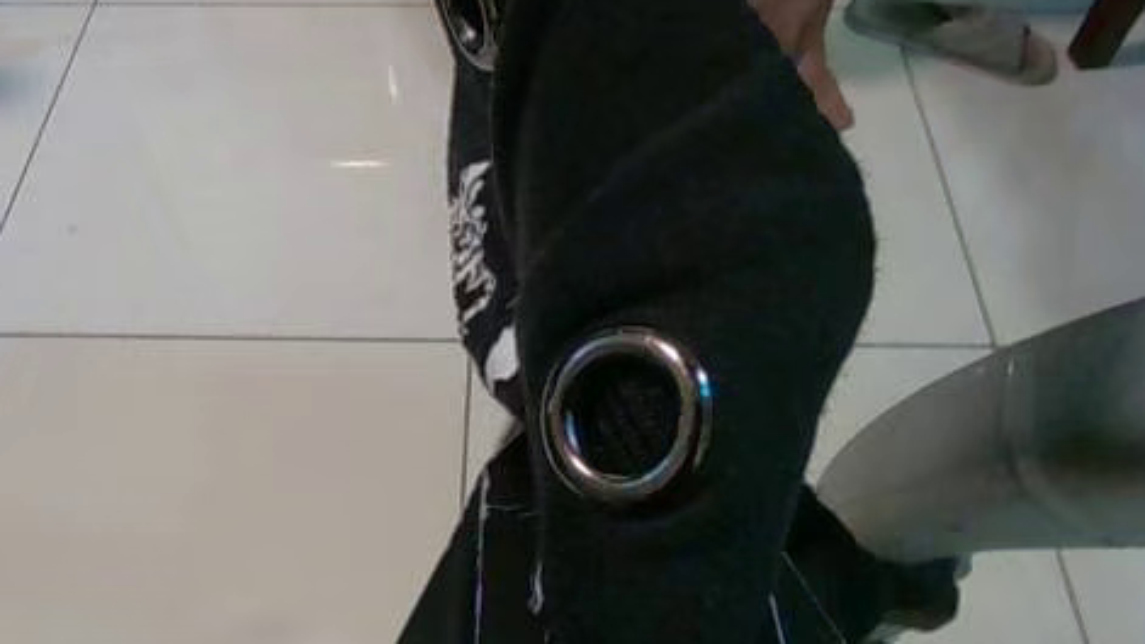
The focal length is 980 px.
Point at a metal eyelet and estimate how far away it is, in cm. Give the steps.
Position in the image: (628, 341)
Opposite edges: (553, 463), (699, 365)
Size in pixels = √((699 − 553)² + (463 − 365)²) = 176 px
Physical size ≈ 1.2 cm
Distance from the camera = focal length × physical size / size in pixels = 980 × 1.2 / 176 = 6.7 cm
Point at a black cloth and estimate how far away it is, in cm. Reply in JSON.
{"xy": [655, 178], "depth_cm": 7.1}
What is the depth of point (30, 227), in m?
1.042
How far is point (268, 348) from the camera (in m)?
0.958
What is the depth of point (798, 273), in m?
0.067
